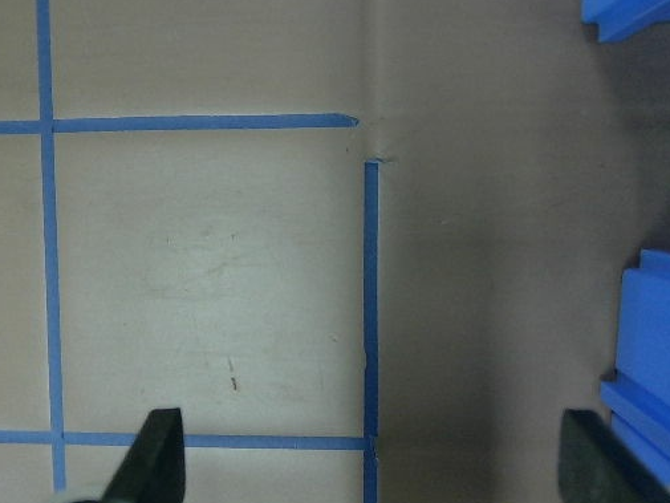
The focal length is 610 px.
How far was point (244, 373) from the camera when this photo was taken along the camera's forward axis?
46.0 cm

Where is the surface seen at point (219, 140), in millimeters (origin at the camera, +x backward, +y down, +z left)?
(-441, -81, 84)

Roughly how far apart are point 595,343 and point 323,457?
0.701 ft

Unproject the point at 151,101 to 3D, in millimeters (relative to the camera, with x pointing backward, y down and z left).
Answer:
(-439, -110, 134)

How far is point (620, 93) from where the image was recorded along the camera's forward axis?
0.427 metres

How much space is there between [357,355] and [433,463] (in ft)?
0.321

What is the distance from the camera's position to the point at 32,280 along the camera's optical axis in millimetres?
458

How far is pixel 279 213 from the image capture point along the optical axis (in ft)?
1.461

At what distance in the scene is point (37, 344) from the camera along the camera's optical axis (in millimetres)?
463

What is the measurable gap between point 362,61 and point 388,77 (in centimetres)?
2.1

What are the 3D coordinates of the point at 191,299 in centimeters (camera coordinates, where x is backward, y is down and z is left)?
(-45.5, 3.6, 10.7)

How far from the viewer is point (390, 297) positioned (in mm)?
449

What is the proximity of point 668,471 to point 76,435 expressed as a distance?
405 millimetres

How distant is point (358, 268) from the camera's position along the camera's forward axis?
0.448 metres

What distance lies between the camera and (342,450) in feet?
1.521

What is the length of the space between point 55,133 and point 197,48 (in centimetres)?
12.4

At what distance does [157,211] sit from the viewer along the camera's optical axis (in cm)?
44.8

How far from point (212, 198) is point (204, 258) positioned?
4.5 centimetres
